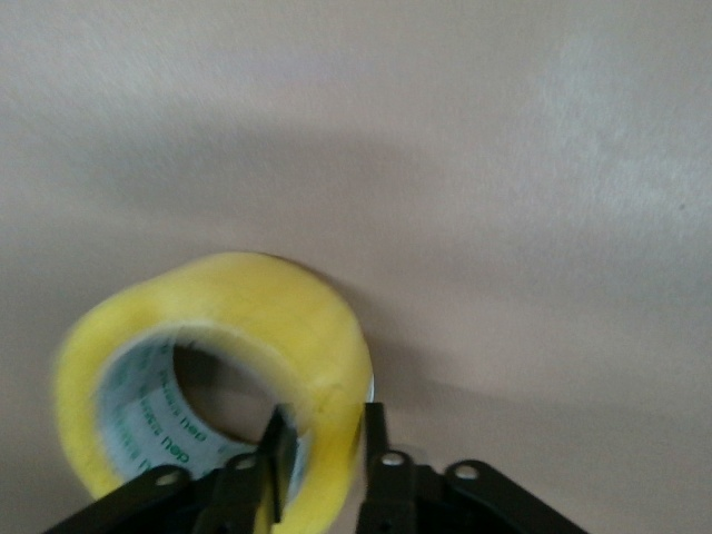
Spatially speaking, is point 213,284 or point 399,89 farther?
point 399,89

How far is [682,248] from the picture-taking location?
6.34 inches

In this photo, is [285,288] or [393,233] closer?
[285,288]

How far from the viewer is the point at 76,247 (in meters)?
0.190

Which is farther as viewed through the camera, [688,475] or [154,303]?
[688,475]

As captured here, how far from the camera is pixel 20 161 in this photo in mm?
185

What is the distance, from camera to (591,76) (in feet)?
0.500

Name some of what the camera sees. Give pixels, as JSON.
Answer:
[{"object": "tape", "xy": [224, 356]}]

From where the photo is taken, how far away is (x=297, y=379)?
0.122m

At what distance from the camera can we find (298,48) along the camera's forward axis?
162 mm

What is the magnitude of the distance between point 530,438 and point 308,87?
171 mm

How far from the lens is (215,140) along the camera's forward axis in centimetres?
17.3

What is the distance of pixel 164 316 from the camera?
0.124m

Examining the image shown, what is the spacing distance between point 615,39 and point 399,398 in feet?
0.522

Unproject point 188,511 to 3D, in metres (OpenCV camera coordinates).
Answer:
(-0.042, 0.060, 0.105)

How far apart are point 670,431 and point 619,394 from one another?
26 millimetres

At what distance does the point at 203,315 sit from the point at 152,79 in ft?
0.354

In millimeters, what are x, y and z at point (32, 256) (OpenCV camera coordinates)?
(-148, -6, 194)
